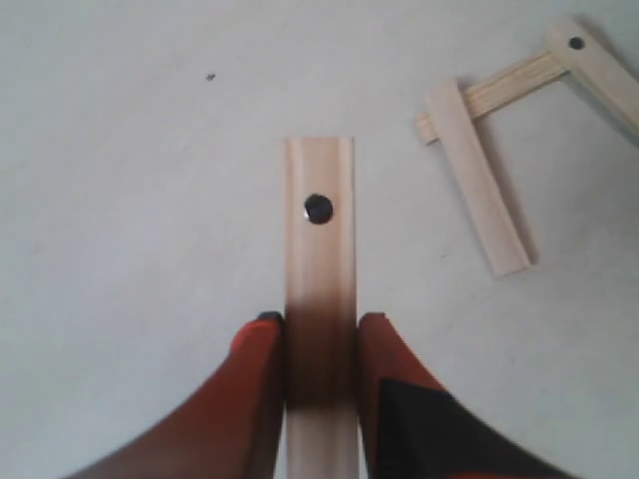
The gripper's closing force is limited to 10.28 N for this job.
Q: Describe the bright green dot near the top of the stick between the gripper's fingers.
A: The dot near the top of that stick is black, not green.
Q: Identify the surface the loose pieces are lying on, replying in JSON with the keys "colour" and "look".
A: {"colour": "pale grey", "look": "plain and flat with a few small specks"}
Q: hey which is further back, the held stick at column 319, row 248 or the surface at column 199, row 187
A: The surface at column 199, row 187.
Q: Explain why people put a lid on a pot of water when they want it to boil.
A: A lid traps heat and steam, so the water comes to the boil faster.
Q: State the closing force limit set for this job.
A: The closing force limit is 10.28 N.
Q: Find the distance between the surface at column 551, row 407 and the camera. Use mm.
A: 232mm.
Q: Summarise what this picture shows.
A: A gripper with reddish fingers holds a flat wooden stick upright in the view, above a pale surface where a few more wooden sticks are arranged at the upper right.
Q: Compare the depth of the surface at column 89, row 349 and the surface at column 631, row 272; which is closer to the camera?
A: The surface at column 631, row 272.
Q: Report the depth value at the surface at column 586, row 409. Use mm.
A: 229mm.
